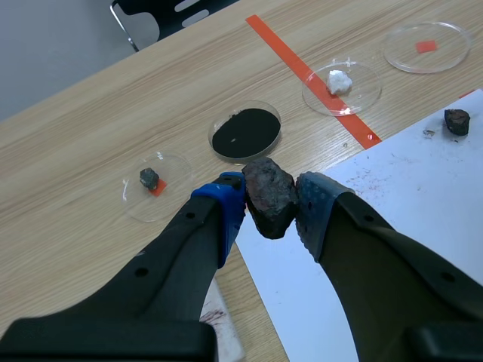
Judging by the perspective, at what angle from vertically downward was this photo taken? 35°
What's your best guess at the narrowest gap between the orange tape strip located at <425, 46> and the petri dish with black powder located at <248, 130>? 0.190 m
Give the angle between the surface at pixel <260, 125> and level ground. 3°
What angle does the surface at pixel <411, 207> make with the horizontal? 1°
